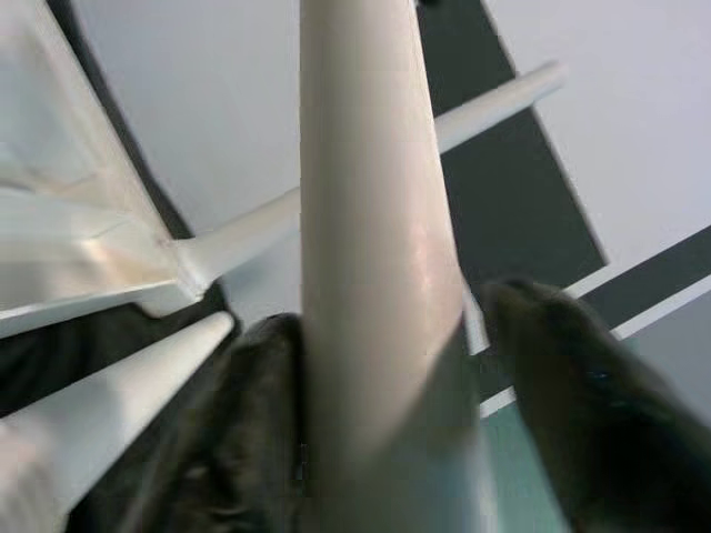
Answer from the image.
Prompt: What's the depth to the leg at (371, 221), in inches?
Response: 3.5 inches

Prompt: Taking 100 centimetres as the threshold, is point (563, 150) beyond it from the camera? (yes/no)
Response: No

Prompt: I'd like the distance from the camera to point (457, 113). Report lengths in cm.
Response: 34.4 centimetres

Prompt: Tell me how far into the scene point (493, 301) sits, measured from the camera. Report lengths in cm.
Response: 8.4 centimetres

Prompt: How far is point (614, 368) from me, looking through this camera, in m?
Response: 0.063 metres

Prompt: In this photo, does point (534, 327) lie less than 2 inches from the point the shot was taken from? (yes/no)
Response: No

